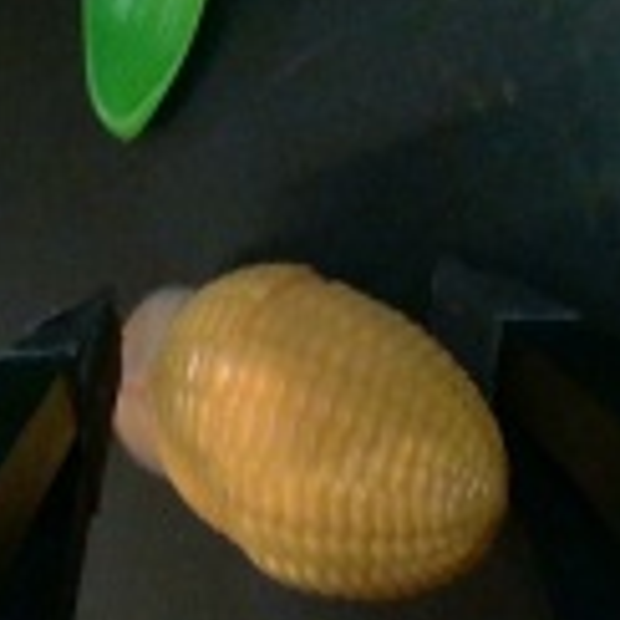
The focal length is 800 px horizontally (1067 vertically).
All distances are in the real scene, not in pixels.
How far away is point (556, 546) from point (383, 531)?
0.03 metres

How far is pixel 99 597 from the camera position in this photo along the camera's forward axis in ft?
0.60

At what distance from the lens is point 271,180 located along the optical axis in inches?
6.25

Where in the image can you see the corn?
(327, 429)

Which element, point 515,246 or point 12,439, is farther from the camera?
point 515,246

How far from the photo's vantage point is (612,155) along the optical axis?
0.13 meters

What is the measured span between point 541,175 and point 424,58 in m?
0.03

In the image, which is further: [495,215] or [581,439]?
[495,215]

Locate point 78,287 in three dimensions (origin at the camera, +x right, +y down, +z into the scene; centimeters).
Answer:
(-5.4, -0.4, 18.3)

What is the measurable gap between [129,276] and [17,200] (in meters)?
0.04

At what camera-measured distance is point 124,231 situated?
17.6 cm

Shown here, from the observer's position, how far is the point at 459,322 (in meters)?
0.14

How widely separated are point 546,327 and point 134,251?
94 mm

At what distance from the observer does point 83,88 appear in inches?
7.09

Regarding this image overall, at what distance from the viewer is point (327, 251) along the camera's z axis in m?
0.15

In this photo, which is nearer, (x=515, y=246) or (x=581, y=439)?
(x=581, y=439)

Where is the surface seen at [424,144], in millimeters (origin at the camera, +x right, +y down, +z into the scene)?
(20, -22, 145)

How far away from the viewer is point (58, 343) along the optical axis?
115 mm
